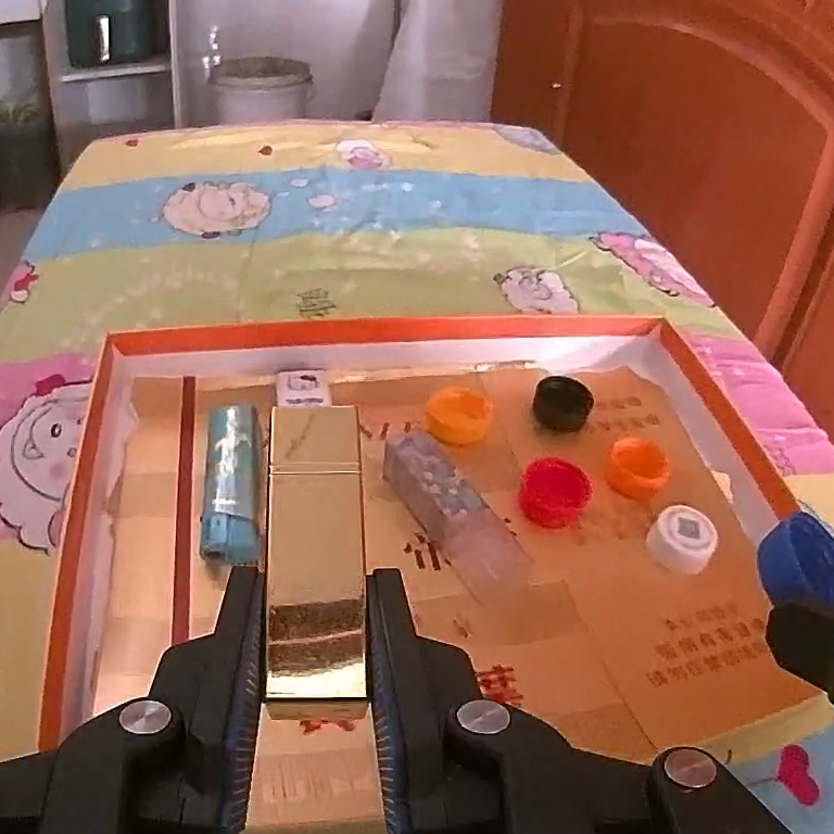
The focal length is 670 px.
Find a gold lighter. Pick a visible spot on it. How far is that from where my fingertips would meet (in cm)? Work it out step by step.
Where the fingertips would meet: pixel (319, 587), depth: about 13.1 cm
Gold lighter: pixel (317, 569), depth: about 11.8 cm
Forward = object depth - fingertip depth = 11.8 - 13.1 = -1.3 cm
Right of the fingertips: about 0.0 cm
Down from the fingertips: about -0.7 cm
Total distance = sqrt(forward^2 + right^2 + down^2) = sqrt((-1.3)^2 + 0.0^2 + (-0.7)^2) = 1.5 cm
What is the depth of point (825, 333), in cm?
56.8
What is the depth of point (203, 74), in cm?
171.3
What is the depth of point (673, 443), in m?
0.310
